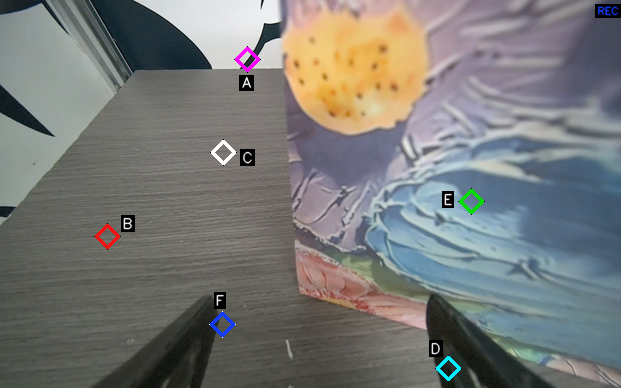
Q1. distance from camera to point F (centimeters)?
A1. Around 14.5 centimetres.

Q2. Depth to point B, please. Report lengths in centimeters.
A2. Around 18.1 centimetres.

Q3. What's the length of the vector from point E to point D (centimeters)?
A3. They're about 5.9 centimetres apart.

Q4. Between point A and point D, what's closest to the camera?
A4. Point D, it seems.

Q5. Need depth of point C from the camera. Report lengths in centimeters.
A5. Somewhere near 24.6 centimetres.

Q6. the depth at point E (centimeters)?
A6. The depth is 7.0 centimetres.

